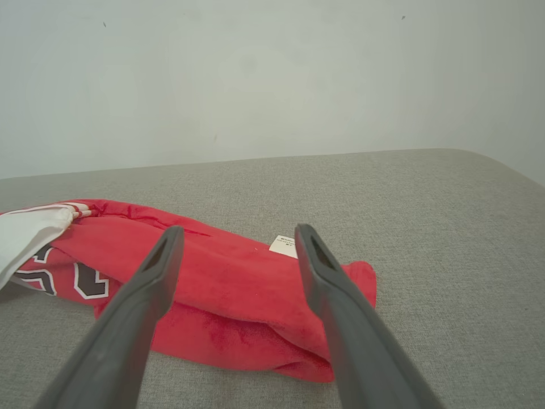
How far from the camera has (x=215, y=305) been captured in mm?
169

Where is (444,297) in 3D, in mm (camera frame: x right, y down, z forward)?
(133, 72, 218)

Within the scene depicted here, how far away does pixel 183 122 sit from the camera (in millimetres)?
629

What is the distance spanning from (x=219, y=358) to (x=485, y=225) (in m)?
0.287

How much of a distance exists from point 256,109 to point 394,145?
12.56 inches

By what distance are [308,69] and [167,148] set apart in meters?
0.357

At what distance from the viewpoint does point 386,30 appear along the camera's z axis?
1.842 feet

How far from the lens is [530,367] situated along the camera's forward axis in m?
0.174

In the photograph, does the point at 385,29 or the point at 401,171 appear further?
the point at 385,29

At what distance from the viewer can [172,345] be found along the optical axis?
176 millimetres

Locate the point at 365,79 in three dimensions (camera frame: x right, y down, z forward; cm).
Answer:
(18.9, -25.4, 59.9)

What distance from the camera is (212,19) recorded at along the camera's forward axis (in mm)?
546

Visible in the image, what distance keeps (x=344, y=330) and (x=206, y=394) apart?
0.144 meters

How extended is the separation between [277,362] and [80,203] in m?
0.236

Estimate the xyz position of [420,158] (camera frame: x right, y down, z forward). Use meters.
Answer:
(0.234, -0.072, 0.462)

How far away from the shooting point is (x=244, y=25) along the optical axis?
55.3 cm

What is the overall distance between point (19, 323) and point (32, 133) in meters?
0.629

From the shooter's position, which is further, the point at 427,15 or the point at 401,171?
the point at 427,15

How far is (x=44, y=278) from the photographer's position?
19.9 cm

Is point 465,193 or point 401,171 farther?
point 401,171

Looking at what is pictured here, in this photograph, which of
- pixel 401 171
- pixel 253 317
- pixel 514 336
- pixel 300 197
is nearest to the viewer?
pixel 253 317

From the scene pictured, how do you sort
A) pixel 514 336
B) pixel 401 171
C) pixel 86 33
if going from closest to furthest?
pixel 514 336 → pixel 401 171 → pixel 86 33

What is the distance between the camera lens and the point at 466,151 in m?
0.520
